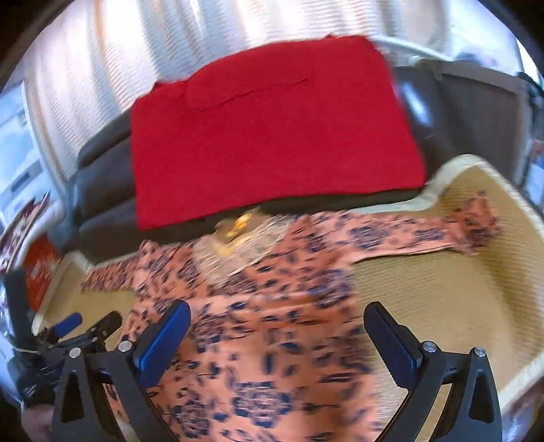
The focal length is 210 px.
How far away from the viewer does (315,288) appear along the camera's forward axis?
1.018 feet

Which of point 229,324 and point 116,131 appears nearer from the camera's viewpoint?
point 229,324

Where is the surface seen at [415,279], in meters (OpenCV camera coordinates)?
(0.232, 0.072, 0.278)

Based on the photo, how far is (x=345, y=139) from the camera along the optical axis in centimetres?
45.8

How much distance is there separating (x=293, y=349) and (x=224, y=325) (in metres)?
0.113

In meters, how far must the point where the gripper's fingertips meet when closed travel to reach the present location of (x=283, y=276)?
0.233

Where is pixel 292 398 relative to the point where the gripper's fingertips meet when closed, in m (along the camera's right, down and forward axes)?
(0.022, 0.167, 0.071)

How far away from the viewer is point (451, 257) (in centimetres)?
27.8

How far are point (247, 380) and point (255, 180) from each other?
0.435m

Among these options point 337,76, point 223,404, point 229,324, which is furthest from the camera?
point 337,76

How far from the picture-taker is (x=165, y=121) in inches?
20.09

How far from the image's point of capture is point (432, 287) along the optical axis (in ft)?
0.841

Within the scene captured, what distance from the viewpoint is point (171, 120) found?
50.9 cm

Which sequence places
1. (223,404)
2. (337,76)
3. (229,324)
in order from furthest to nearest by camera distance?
(337,76), (229,324), (223,404)

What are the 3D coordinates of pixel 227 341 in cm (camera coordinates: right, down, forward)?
(-6.7, 15.4, 27.0)

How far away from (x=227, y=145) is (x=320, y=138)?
0.783 feet

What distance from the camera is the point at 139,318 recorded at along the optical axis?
35.9 centimetres

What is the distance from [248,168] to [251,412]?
0.504m

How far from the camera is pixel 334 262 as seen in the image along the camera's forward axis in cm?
32.4

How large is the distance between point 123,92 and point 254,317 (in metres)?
1.057

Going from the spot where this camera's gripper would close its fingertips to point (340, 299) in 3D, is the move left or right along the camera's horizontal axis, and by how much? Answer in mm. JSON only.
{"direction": "right", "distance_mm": 98}

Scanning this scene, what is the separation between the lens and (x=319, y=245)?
15.37 inches

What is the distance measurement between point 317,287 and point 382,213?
0.256 m

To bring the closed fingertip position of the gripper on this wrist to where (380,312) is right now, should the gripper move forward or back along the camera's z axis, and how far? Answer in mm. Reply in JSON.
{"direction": "back", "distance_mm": 38}

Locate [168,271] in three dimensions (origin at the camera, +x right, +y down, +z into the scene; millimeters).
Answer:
(-265, 89, 470)

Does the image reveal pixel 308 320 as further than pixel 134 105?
No

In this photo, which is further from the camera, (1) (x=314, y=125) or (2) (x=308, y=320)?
(1) (x=314, y=125)
